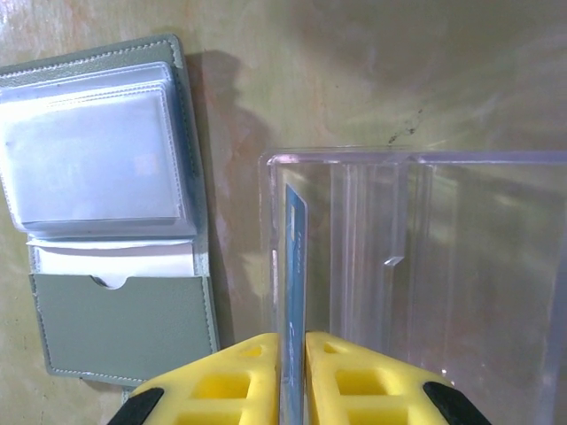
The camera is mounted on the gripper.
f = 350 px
1. Which is nearest the camera out of the worktop near x=426, y=71 and the card holder near x=125, y=328?
worktop
2. Find how much deeper the point at x=11, y=273 is than the point at x=123, y=62 in this image. Give it in cm.
5.2
3. closest to cam between the point at x=128, y=98 and the point at x=518, y=140?
point at x=518, y=140
